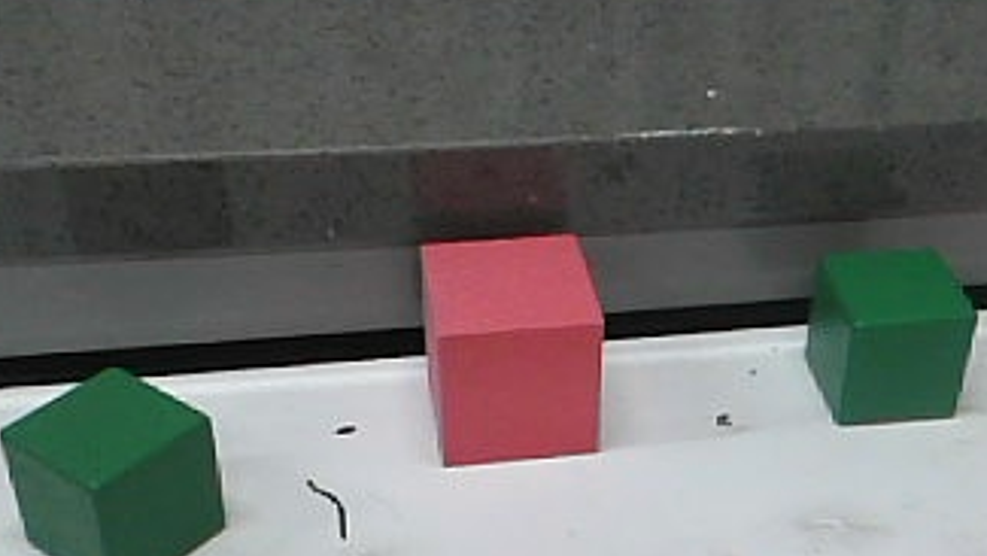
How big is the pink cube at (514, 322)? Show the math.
True size ≈ 8.0 cm
Edge pixels: (509, 241), (523, 456)
Size in pixels = √((523 - 509)² + (456 - 241)²) = 215 px
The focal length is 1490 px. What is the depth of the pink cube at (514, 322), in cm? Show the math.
Depth = focal length · true size / size in pixels = 1490 · 8.0 / 215 = 55.4 cm
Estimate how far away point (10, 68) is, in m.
0.579
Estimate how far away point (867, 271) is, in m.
0.570
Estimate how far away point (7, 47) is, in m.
0.594
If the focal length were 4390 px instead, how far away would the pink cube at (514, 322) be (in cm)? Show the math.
Depth = focal length · true size / size in pixels = 4390 · 8.0 / 215 = 163.3 cm
